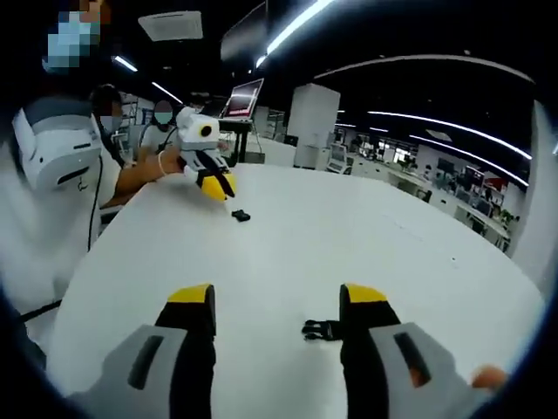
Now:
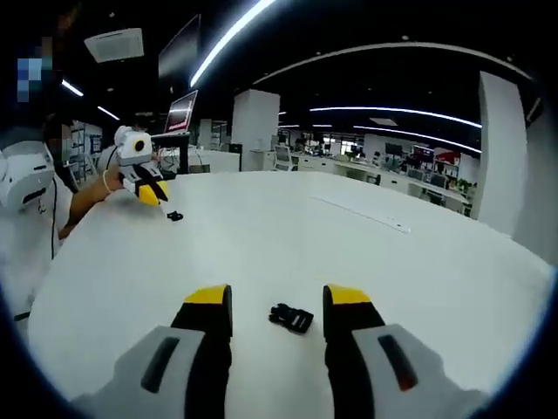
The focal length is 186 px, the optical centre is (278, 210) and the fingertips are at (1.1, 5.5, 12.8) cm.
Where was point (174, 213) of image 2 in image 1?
[240, 212]
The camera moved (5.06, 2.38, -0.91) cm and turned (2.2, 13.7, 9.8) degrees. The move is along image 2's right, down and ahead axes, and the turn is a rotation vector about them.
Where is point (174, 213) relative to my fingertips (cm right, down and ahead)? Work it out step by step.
In image 1: (240, 212)
Lens distortion: too large to triangulate
Estimated depth ≈ 29.0 cm
Right of the camera ≈ -18.2 cm
Down from the camera ≈ 0.5 cm
Offset = (right, down, depth) − fingertips = (-18.2, 0.5, 29.0) − (1.1, 5.5, 12.8) = (-19.3, -5.0, 16.2) cm
Between the fingers? no
